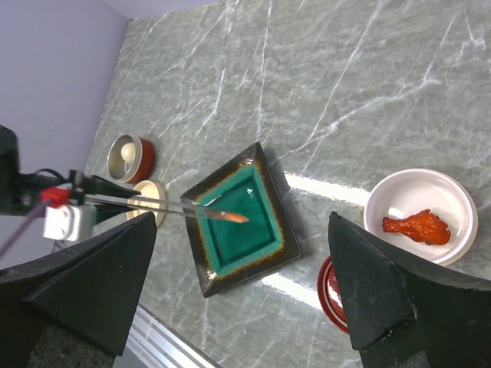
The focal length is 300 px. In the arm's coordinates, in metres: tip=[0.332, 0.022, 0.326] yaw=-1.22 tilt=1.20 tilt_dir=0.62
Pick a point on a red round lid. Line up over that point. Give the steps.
Red round lid: at (327, 287)
Going straight down, the gripper lands at: (383, 244)
Offset right in the image ≈ -0.077 m
Offset up in the image ≈ -0.059 m
Image right, in the arm's axes = (cos(yaw), sin(yaw)) = (cos(-1.22), sin(-1.22)) = (0.344, -0.939)
Image up, in the arm's axes = (-sin(yaw), cos(yaw)) = (0.939, 0.344)
Move = offset right × image right + offset up × image up = -0.077 × (0.344, -0.939) + (-0.059) × (0.939, 0.344) = (-0.082, 0.052) m
Goal = tip + move = (0.332, 0.022) + (-0.082, 0.052) = (0.250, 0.074) m
Distance to move = √((-0.082)² + 0.052²) = 0.097 m
Lined up already (within 0.02 m)? 0.097 ≥ 0.02, so no
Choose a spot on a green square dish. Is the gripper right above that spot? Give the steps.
Green square dish: at (232, 252)
Going straight down, the gripper lands at: (383, 244)
Offset right in the image ≈ -0.244 m
Offset up in the image ≈ -0.010 m
Image right, in the arm's axes = (cos(yaw), sin(yaw)) = (cos(-1.22), sin(-1.22)) = (0.344, -0.939)
Image up, in the arm's axes = (-sin(yaw), cos(yaw)) = (0.939, 0.344)
Move = offset right × image right + offset up × image up = -0.244 × (0.344, -0.939) + (-0.010) × (0.939, 0.344) = (-0.093, 0.226) m
Goal = tip + move = (0.332, 0.022) + (-0.093, 0.226) = (0.239, 0.248) m
Distance to move = √((-0.093)² + 0.226²) = 0.244 m
Lined up (within 0.02 m)? 0.244 ≥ 0.02, so no
